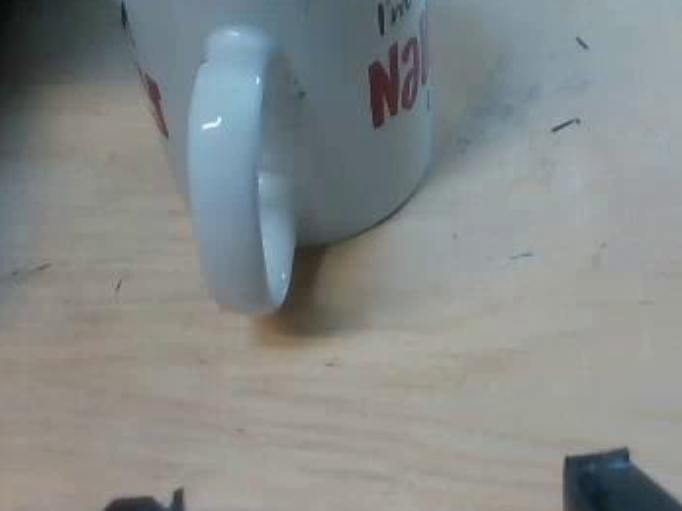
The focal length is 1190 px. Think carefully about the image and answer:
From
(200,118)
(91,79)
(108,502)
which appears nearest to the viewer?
(200,118)

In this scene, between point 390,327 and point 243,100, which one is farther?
point 390,327

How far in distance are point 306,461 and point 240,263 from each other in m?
0.055

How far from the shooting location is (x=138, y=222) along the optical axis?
0.355 meters

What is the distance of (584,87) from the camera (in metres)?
0.372

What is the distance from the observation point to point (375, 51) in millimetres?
294

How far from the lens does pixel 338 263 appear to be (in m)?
0.338

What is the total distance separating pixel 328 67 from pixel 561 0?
13.8 cm

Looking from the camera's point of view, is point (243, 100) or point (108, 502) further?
point (108, 502)

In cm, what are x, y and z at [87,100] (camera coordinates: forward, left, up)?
(39.0, 8.2, 5.0)

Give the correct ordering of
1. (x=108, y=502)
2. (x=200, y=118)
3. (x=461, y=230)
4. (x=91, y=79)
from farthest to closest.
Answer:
(x=91, y=79) → (x=461, y=230) → (x=108, y=502) → (x=200, y=118)

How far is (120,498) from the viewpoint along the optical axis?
288 mm

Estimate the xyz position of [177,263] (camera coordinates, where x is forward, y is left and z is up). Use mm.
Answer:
(344, 47, -2)

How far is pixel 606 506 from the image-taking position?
10.8 cm

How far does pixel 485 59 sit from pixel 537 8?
0.029m

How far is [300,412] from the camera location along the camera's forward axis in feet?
1.013

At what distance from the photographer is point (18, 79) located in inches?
15.72

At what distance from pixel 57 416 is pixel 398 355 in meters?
0.091

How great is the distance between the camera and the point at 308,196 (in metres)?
0.322

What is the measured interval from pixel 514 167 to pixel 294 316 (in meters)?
0.081

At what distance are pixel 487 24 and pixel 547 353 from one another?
0.130 metres

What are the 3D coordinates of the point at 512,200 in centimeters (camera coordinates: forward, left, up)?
(34.7, -5.0, 1.6)

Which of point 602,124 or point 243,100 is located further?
point 602,124
